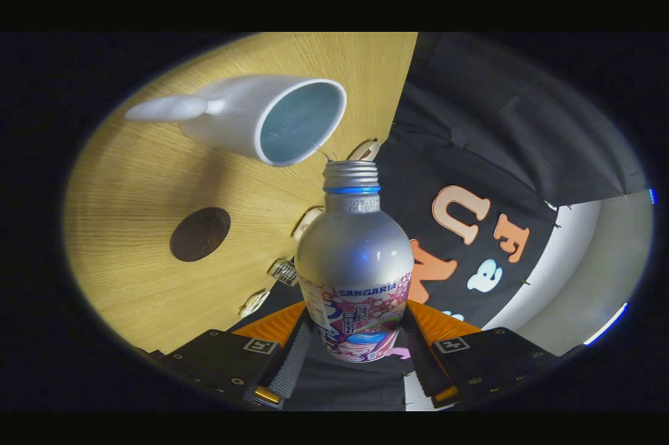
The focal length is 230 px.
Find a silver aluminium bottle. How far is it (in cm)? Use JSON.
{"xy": [353, 259], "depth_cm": 8.6}
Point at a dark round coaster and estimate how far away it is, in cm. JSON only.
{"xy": [200, 233], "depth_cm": 24.8}
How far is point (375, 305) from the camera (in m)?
0.093
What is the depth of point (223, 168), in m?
0.207
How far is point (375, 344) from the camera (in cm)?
11.0
